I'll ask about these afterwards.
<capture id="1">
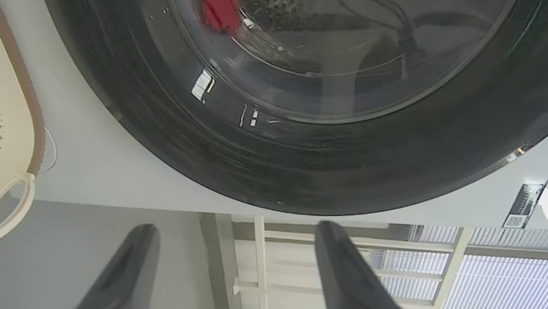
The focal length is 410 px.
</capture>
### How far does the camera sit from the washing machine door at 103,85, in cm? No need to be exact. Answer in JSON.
{"estimate_cm": 38}

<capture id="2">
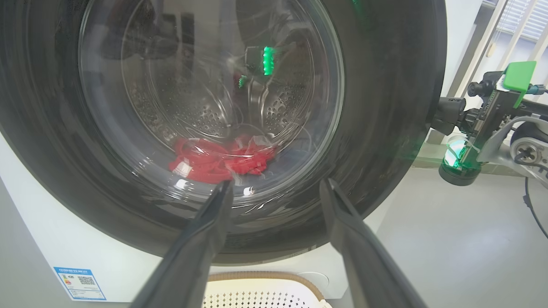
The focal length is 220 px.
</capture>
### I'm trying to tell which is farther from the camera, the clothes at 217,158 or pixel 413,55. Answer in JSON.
{"estimate": "clothes at 217,158"}

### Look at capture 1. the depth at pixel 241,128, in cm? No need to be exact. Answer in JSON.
{"estimate_cm": 42}

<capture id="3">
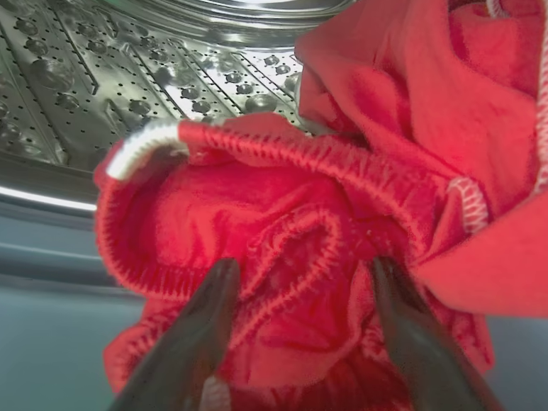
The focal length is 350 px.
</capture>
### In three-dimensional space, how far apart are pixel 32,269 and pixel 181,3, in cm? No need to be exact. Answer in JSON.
{"estimate_cm": 31}

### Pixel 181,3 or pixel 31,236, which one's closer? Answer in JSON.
{"estimate": "pixel 31,236"}

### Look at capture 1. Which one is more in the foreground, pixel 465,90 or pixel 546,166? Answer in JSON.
{"estimate": "pixel 465,90"}

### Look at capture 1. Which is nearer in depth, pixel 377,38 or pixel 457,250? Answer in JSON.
{"estimate": "pixel 377,38"}

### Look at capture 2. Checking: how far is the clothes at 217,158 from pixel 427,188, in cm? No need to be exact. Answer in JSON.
{"estimate_cm": 114}

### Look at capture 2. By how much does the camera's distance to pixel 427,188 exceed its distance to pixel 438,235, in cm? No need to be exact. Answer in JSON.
{"estimate_cm": 29}

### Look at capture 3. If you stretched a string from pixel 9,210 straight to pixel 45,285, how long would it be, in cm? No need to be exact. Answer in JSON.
{"estimate_cm": 3}

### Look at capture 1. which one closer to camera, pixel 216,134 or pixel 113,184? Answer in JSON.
{"estimate": "pixel 216,134"}

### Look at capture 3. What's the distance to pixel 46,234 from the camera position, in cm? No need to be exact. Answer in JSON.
{"estimate_cm": 13}

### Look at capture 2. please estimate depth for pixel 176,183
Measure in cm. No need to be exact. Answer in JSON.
{"estimate_cm": 33}

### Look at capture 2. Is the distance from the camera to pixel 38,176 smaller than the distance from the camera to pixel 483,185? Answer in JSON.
{"estimate": true}

